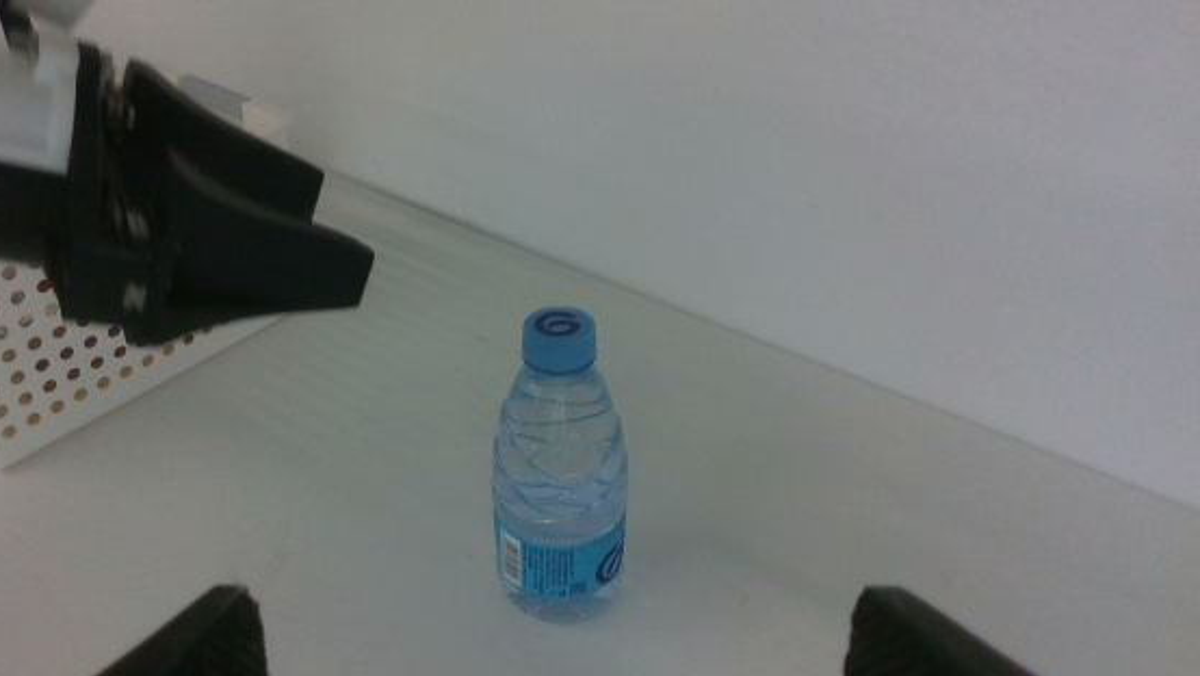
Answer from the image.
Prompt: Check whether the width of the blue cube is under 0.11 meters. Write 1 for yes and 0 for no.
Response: no blue cube visible

